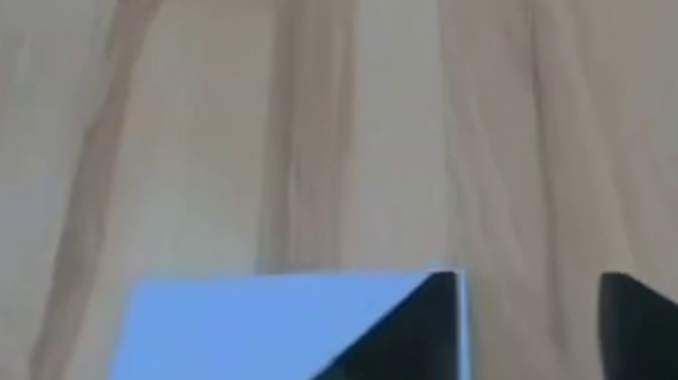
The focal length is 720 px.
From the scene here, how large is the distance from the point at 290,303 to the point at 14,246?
0.229ft

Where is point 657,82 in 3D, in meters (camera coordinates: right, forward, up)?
(0.088, 0.186, 0.030)

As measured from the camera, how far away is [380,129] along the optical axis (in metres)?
0.19

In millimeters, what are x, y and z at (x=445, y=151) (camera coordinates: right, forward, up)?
(28, 185, 10)

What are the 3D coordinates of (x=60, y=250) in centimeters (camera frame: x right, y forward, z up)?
(-6.5, 18.6, -1.5)

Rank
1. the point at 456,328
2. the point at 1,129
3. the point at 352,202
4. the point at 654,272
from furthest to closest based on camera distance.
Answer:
the point at 1,129 → the point at 352,202 → the point at 654,272 → the point at 456,328

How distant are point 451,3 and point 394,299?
0.305ft

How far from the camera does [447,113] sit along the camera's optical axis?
190 mm

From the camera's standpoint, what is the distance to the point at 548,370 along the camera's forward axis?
6.07 inches

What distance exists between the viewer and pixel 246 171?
190 millimetres

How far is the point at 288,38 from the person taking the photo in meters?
0.21

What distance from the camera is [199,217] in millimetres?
185

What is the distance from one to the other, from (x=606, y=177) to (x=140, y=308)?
11.7cm

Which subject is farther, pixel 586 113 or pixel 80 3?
pixel 80 3

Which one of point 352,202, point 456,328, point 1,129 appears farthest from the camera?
point 1,129

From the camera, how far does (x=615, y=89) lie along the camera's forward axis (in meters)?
0.19

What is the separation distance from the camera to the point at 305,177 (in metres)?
0.19

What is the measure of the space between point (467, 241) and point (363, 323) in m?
0.03

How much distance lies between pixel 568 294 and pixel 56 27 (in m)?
0.16

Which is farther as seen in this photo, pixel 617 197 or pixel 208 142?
pixel 208 142

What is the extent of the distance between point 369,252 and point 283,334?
2.7 cm

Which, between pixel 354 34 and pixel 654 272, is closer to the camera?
pixel 654 272

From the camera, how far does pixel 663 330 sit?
78 mm
